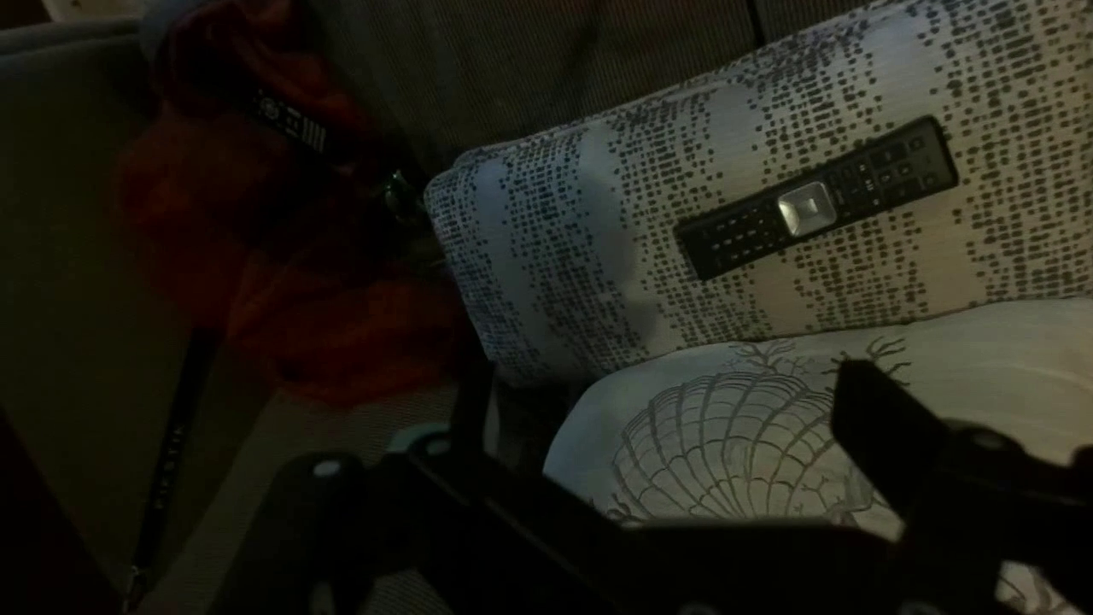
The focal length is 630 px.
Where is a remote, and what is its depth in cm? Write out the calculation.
Location: (897, 169)
Edge pixels: (805, 174), (827, 230)
Apparent size = sqrt((827 - 805)^2 + (230 - 174)^2) = 60 px
Real size ≈ 4.5 cm
Distance from the camera = focal length * real size / apparent size = 630 * 4.5 / 60 = 47.2 cm
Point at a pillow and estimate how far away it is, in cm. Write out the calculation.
Location: (559, 206)
Edge pixels: (748, 56), (795, 334)
Apparent size = sqrt((795 - 748)^2 + (334 - 56)^2) = 282 px
Real size ≈ 23.4 cm
Distance from the camera = focal length * real size / apparent size = 630 * 23.4 / 282 = 52.3 cm
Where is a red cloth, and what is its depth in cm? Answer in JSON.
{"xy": [263, 236], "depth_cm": 85.6}
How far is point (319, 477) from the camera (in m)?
0.10
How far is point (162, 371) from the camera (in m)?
0.97
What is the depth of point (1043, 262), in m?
0.43
